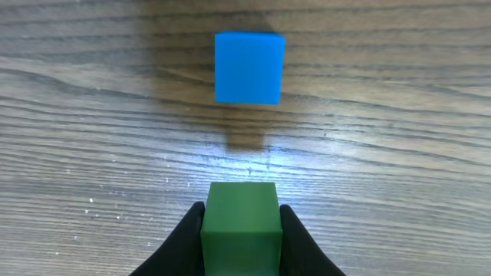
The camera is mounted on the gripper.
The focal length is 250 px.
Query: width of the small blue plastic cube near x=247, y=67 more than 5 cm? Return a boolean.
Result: false
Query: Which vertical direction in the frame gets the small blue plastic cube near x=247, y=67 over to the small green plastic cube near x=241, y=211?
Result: down
